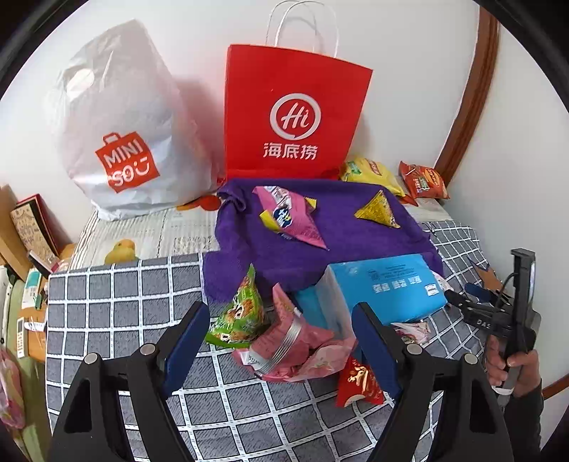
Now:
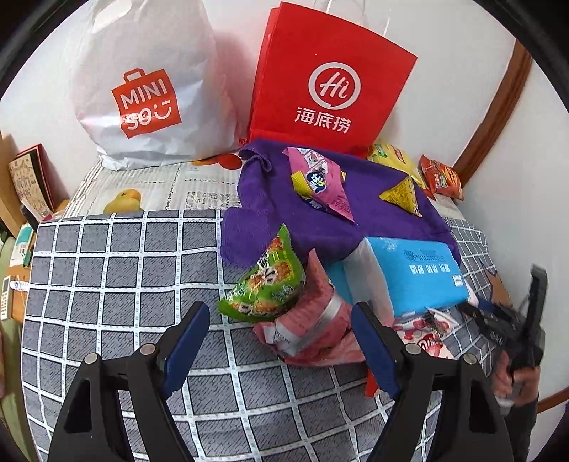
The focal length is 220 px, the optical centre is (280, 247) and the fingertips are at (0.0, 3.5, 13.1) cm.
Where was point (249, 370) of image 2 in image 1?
[234, 387]
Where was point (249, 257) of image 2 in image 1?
[228, 294]
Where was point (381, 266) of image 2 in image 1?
[342, 291]
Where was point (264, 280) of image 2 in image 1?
[235, 315]
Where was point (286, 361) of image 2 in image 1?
[264, 379]
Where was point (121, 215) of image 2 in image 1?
[119, 265]
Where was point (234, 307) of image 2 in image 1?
[217, 337]
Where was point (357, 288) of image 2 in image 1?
[327, 310]
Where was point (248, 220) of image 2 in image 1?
[224, 262]
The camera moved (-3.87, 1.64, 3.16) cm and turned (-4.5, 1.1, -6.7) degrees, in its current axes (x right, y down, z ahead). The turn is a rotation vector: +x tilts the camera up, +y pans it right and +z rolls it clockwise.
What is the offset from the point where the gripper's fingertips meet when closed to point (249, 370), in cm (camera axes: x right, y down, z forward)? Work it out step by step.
Match in image 1: (234, 387)
Lens distortion: too large to triangulate
Estimated depth ≈ 16.0 cm
Right of the camera ≈ -2.6 cm
Down from the camera ≈ 10.3 cm
From the fingertips = (right, down, depth) − fingertips = (-2.6, 10.3, 16.0) − (0.0, 3.5, 13.1) = (-2.6, 6.8, 2.9) cm
Between the fingers? no
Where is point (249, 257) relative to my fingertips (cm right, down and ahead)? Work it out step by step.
Match in image 1: (228, 294)
Lens distortion: too large to triangulate
Estimated depth ≈ 20.9 cm
Right of the camera = (x − centre x) × depth ÷ focal length = (249 − 280) × 20.9 ÷ 220 = -2.9 cm
Down from the camera = (y − centre y) × depth ÷ focal length = (257 − 247) × 20.9 ÷ 220 = 0.9 cm
From the fingertips = (right, down, depth) − fingertips = (-2.9, 0.9, 20.9) − (0.0, 3.5, 13.1) = (-2.9, -2.6, 7.8) cm
Between the fingers? no
